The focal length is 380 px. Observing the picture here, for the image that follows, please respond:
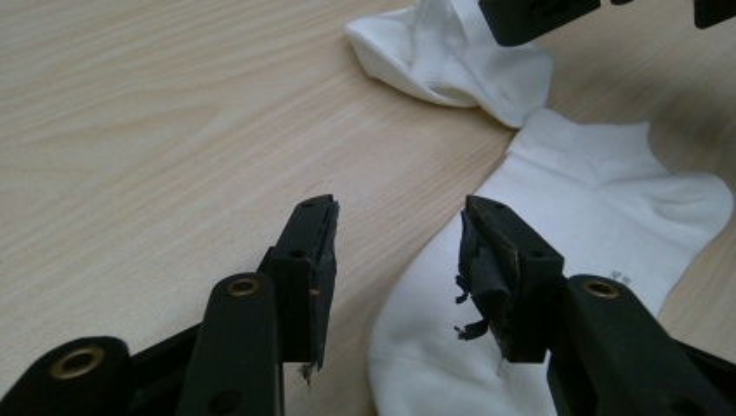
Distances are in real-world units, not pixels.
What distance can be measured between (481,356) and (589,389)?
0.059 metres

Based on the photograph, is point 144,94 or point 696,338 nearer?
point 696,338

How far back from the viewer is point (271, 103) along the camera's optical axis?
17.1cm

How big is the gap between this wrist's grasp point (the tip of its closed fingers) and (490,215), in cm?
3.0

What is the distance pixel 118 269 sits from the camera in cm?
12.1

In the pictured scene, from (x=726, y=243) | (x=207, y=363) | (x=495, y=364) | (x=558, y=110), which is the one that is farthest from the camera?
(x=558, y=110)

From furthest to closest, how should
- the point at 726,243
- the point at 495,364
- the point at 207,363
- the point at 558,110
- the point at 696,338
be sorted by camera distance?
the point at 558,110, the point at 726,243, the point at 696,338, the point at 495,364, the point at 207,363

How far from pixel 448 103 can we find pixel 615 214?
8.9 centimetres

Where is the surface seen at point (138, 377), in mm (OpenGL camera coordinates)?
(-38, -28, -61)

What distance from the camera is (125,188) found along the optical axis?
0.138 metres

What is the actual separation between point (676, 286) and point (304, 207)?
150mm

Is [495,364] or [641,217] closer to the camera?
[495,364]

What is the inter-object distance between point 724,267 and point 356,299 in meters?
0.154

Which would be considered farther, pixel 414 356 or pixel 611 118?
pixel 611 118

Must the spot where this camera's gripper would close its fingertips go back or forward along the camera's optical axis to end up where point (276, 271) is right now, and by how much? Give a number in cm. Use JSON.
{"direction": "back", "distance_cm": 4.0}

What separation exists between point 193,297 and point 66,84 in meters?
0.117

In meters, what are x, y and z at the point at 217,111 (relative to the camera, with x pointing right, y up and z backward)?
(-0.065, 0.042, -0.164)

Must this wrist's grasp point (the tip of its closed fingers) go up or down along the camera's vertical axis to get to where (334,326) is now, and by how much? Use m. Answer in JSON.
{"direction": "down", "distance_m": 0.032}

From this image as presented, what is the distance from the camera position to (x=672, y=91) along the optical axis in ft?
0.724

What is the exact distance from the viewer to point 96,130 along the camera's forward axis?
0.149 m

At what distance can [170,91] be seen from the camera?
0.546ft

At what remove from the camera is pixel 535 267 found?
0.072 m

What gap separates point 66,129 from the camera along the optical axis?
0.485ft

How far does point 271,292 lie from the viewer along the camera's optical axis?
6.8 cm

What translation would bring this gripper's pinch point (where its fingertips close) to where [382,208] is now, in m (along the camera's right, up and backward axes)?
(-0.004, 0.006, -0.035)

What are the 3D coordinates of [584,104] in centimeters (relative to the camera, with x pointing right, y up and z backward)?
(11.8, 5.5, -20.2)

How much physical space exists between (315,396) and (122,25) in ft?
0.644
